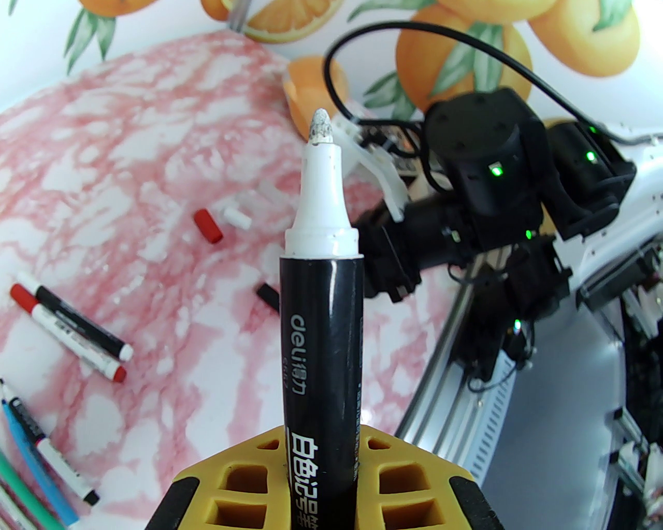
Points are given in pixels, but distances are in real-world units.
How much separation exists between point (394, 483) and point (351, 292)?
47mm

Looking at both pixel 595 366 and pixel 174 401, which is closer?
pixel 174 401

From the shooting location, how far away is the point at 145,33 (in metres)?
0.49

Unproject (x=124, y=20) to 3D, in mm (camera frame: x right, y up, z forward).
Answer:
(-360, 448, 424)

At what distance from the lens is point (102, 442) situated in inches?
8.17

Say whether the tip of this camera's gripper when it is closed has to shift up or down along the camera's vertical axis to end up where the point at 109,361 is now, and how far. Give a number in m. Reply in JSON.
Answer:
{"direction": "down", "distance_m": 0.030}

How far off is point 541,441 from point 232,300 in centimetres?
46.0

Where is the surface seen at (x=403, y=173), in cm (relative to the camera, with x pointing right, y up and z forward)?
(12.8, 14.6, 52.4)

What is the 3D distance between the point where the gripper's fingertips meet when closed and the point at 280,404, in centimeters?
21.4

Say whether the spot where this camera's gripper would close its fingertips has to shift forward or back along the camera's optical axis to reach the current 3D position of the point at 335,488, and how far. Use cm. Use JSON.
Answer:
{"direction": "back", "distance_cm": 3.5}

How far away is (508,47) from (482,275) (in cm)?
41.5

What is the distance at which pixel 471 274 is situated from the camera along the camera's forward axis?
0.49m

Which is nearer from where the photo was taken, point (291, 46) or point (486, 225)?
point (486, 225)

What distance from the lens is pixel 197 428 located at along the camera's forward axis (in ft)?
0.82

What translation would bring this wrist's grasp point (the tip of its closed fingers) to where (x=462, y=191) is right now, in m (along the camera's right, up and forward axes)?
(0.091, 0.091, 0.106)

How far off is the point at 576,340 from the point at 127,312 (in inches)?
29.07

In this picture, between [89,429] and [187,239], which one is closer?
[89,429]

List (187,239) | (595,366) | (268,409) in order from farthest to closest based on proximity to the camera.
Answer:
(595,366) > (187,239) > (268,409)

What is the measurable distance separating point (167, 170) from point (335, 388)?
0.39m

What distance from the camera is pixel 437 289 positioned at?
1.459 feet

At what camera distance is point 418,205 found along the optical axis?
0.26 m

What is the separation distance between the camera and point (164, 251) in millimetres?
321

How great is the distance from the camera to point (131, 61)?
0.47m

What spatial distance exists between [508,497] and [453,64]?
0.70 meters

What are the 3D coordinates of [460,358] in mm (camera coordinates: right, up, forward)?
(167, -111, 387)

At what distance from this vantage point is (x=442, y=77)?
56.0 cm

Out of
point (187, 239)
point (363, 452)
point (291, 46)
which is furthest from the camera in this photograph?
point (291, 46)
